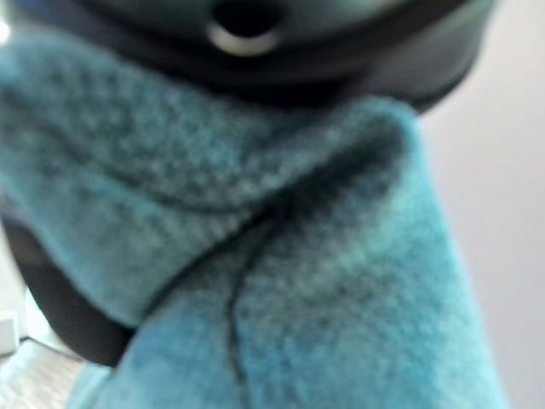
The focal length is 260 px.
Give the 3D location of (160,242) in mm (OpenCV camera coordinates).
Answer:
(-24, 6, 56)

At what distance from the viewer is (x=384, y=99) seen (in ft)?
0.197

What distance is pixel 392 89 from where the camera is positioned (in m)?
0.060

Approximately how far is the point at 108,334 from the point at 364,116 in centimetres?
8.4

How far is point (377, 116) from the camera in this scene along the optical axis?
0.057 meters

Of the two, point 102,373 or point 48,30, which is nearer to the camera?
point 48,30

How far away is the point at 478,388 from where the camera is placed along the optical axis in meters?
0.061

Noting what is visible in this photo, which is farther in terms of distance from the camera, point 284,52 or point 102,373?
point 102,373

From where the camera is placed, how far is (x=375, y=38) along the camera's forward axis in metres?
0.051

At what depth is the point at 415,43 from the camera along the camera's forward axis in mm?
52

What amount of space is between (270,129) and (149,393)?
0.063 meters

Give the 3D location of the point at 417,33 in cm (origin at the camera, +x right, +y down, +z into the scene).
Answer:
(2.9, -3.5, 5.0)

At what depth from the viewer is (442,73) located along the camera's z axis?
0.197 feet

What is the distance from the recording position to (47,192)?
0.174 ft

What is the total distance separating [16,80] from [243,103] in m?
0.043

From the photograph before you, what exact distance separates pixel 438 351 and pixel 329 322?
27 millimetres

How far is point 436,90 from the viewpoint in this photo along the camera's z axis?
0.064m

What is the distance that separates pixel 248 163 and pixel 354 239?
2.9 cm

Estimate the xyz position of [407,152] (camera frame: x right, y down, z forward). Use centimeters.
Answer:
(3.1, -1.4, 5.9)

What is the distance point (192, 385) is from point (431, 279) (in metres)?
0.059
